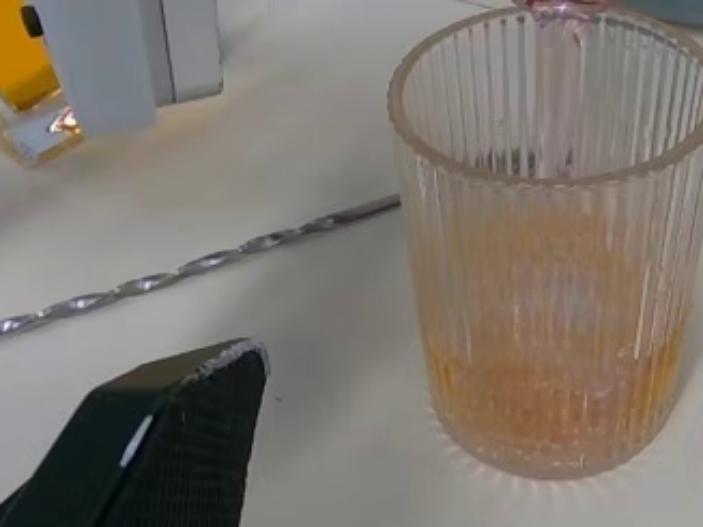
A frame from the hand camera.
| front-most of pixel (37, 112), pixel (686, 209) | pixel (686, 209) |
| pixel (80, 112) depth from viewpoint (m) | 0.156 |
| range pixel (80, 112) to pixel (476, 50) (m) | 0.084 |
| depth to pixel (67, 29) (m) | 0.145 |
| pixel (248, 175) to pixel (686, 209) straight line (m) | 0.192 |
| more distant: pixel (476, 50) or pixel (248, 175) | pixel (248, 175) |
